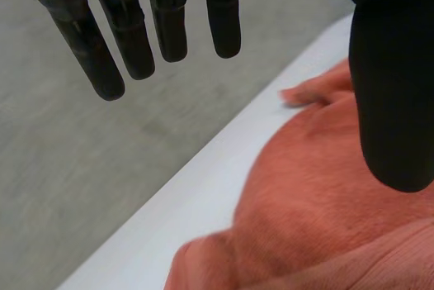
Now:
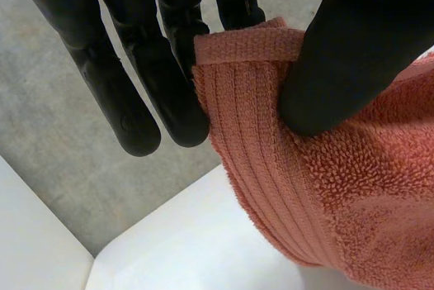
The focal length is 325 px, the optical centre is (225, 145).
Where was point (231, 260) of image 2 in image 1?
out of view
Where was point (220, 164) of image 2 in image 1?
[86, 261]
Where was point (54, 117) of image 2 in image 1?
out of view
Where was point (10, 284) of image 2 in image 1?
out of view
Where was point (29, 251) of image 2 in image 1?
out of view
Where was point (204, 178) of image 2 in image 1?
[67, 282]
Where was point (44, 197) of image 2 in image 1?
out of view
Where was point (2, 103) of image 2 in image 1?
out of view
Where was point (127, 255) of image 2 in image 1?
out of view
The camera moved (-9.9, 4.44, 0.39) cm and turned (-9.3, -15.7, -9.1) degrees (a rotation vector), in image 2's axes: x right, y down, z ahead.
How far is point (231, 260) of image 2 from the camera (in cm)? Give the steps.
In image 1: out of view, so can't triangulate
Depth ~ 36.7 cm
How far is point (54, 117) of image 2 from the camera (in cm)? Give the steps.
In image 1: out of view, so can't triangulate
Depth ~ 61.1 cm
